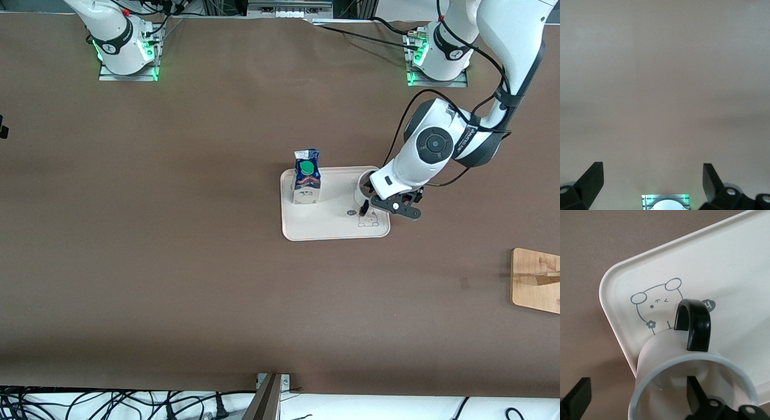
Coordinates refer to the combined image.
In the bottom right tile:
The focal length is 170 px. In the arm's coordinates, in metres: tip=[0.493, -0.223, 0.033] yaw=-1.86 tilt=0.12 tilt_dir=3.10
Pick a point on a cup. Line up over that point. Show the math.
Cup: at (657, 359)
Spot straight below the gripper: (639, 380)
Gap right in the picture ≈ 0.016 m
Gap up in the picture ≈ 0.037 m
Picture right, in the arm's axes = (cos(yaw), sin(yaw)) = (cos(-1.86), sin(-1.86)) = (-0.285, -0.958)
Picture up, in the arm's axes = (-sin(yaw), cos(yaw)) = (0.958, -0.285)
Move = gap right · picture right + gap up · picture up = 0.016 · (-0.285, -0.958) + 0.037 · (0.958, -0.285) = (0.031, -0.026) m
New position = tip + move = (0.493, -0.223) + (0.031, -0.026) = (0.524, -0.249) m
Distance to move = √(0.031² + (-0.026)²) = 0.040 m
Lined up before the move (within 0.02 m)? 0.040 ≥ 0.02, so no
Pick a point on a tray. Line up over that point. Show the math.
Tray: at (736, 275)
Spot straight below the gripper: (639, 380)
Gap right in the picture ≈ 0.110 m
Gap up in the picture ≈ 0.098 m
Picture right, in the arm's axes = (cos(yaw), sin(yaw)) = (cos(-1.86), sin(-1.86)) = (-0.285, -0.958)
Picture up, in the arm's axes = (-sin(yaw), cos(yaw)) = (0.958, -0.285)
Move = gap right · picture right + gap up · picture up = 0.110 · (-0.285, -0.958) + 0.098 · (0.958, -0.285) = (0.063, -0.133) m
New position = tip + move = (0.493, -0.223) + (0.063, -0.133) = (0.556, -0.356) m
Distance to move = √(0.063² + (-0.133)²) = 0.147 m
Lined up before the move (within 0.02 m)? 0.147 ≥ 0.02, so no
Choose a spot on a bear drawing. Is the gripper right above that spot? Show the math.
Bear drawing: at (655, 303)
Spot straight below the gripper: (639, 380)
Gap right in the picture ≈ 0.019 m
Gap up in the picture ≈ 0.069 m
Picture right, in the arm's axes = (cos(yaw), sin(yaw)) = (cos(-1.86), sin(-1.86)) = (-0.285, -0.958)
Picture up, in the arm's axes = (-sin(yaw), cos(yaw)) = (0.958, -0.285)
Move = gap right · picture right + gap up · picture up = 0.019 · (-0.285, -0.958) + 0.069 · (0.958, -0.285) = (0.061, -0.038) m
New position = tip + move = (0.493, -0.223) + (0.061, -0.038) = (0.554, -0.261) m
Distance to move = √(0.061² + (-0.038)²) = 0.072 m
Lined up (within 0.02 m)? 0.072 ≥ 0.02, so no
